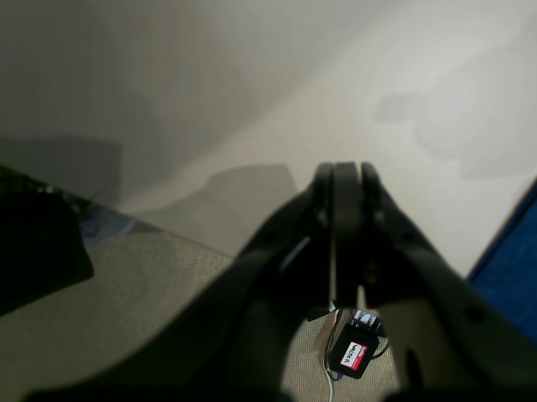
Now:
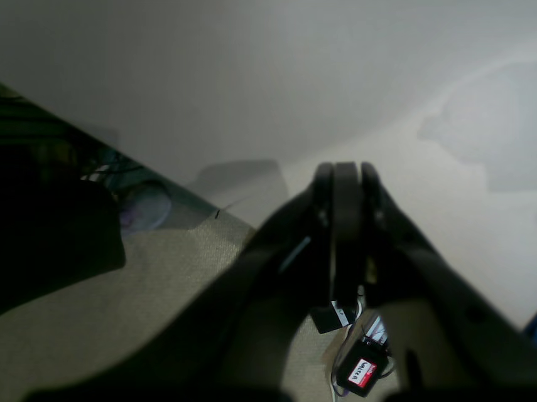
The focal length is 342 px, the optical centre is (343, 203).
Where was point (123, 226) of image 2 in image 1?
[88, 235]
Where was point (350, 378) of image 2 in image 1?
[343, 362]
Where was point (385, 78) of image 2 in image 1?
[254, 30]
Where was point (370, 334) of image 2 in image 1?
[358, 317]
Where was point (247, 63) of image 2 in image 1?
[90, 26]
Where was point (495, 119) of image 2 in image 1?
[388, 66]
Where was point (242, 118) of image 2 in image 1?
[94, 92]
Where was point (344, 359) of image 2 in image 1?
[335, 344]
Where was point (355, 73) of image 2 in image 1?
[219, 27]
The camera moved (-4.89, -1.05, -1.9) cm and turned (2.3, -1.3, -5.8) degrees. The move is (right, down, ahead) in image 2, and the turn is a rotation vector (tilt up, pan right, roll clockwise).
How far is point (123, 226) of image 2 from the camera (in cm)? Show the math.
Match in image 1: (88, 235)
Lens distortion: small
Without the rotation = (88, 235) rotated by (-2.3, 1.3, 5.8) degrees = (97, 223)
Disparity in x = 97 - 123 = -26 px
Pixels from centre = 97 - 343 = -246 px
Depth = (focal length * move right - pixels from centre * move ahead) / disparity = (342 * (-4.89) - (-246) * (-1.9)) / (-26) = (-1672.38 - 467.4) / (-26) = -2139.78 / (-26) = 82.3 cm
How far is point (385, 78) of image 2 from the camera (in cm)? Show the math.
Match in image 1: (254, 30)
Lens distortion: small
Without the rotation = (254, 30) rotated by (-2.3, 1.3, 5.8) degrees = (281, 40)
Disparity in x = 281 - 385 = -104 px
Pixels from centre = 281 - 343 = -62 px
Depth = (focal length * move right - pixels from centre * move ahead) / disparity = (342 * (-4.89) - (-62) * (-1.9)) / (-104) = (-1672.38 - 117.8) / (-104) = -1790.18 / (-104) = 17.2 cm
